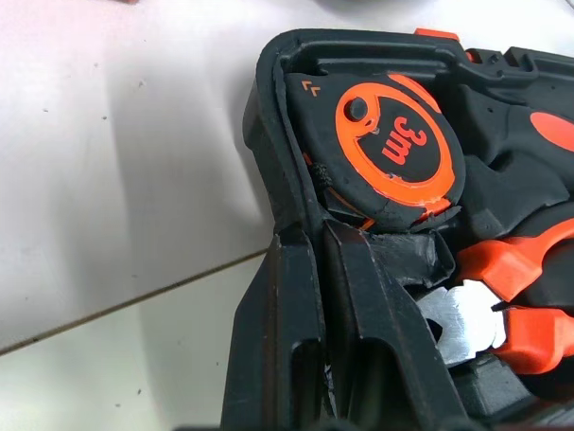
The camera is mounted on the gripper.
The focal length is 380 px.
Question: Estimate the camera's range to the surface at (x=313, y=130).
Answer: 10.7 cm.

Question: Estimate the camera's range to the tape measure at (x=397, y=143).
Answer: 11.6 cm.

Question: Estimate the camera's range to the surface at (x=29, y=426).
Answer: 9.5 cm.

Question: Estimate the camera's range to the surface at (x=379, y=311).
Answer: 6.4 cm.

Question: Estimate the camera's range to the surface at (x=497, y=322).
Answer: 10.6 cm.

